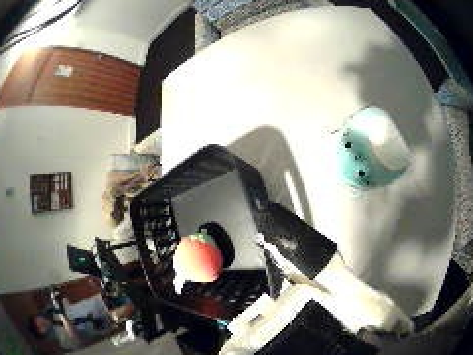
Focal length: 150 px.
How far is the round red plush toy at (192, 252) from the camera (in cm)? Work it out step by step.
True span ≈ 10.2 cm
Endpoints: (188, 237), (201, 281)
Span in the image = √((201 - 188)² + (281 - 237)²) = 46 px
Distance from the camera = focal length · true span / span in the image = 150 · 10.2 / 46 = 33.3 cm
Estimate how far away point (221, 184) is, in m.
0.359
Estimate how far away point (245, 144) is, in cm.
31.9
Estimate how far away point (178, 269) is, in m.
0.320
